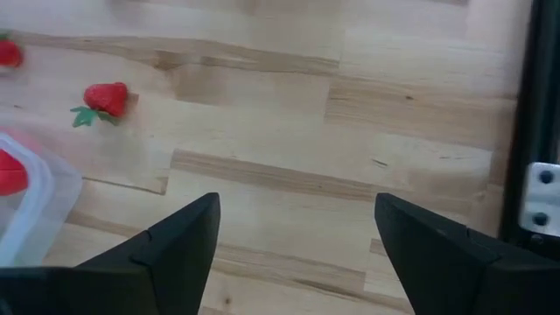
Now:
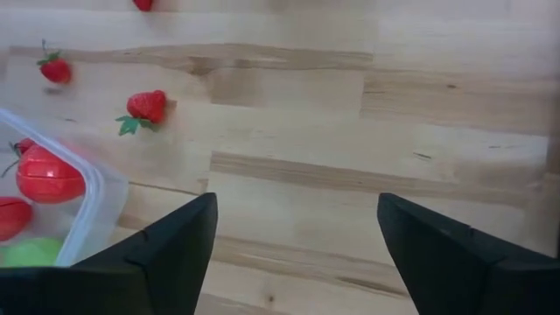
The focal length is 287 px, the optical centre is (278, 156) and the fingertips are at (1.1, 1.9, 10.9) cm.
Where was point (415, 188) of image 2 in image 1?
[372, 193]
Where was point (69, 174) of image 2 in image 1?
[12, 166]
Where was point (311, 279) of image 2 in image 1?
[268, 281]
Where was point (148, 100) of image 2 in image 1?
[107, 91]
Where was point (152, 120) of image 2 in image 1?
[111, 113]
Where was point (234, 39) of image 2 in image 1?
[203, 36]
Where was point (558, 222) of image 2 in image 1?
[498, 229]
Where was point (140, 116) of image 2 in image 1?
[98, 108]
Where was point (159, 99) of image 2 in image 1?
[120, 91]
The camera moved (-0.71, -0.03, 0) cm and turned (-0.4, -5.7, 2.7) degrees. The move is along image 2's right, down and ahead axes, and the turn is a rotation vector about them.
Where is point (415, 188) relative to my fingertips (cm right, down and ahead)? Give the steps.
Same point in image 1: (372, 193)
Lens distortion: small
With the camera's turn undone = (372, 193) rotated by (0.4, 5.7, -2.7) degrees = (406, 187)
Shift in x = 406 - 415 = -9 px, too small to triangulate
Depth ~ 22.9 cm
Right of the camera = (x - centre x) * depth / focal length = (415 - 278) * 22.9 / 287 = 10.9 cm
Down from the camera = (y - centre y) * depth / focal length = (188 - 156) * 22.9 / 287 = 2.6 cm
Offset = (right, down, depth) - fingertips = (10.9, 2.6, 22.9) - (1.1, 1.9, 10.9) = (9.8, 0.7, 12.0) cm
Between the fingers? no
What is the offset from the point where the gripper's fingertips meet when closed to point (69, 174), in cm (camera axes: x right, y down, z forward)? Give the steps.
Same point in image 1: (12, 166)
Lens distortion: small
With the camera's turn undone = (12, 166) rotated by (0.4, 5.7, -2.7) degrees = (61, 174)
Shift in x = 61 - 69 = -8 px, too small to triangulate
Depth ~ 24.5 cm
Right of the camera ~ -18.1 cm
Down from the camera ~ 1.6 cm
Offset = (right, down, depth) - fingertips = (-18.1, 1.6, 24.5) - (1.1, 1.9, 10.9) = (-19.2, -0.3, 13.6) cm
Between the fingers? no
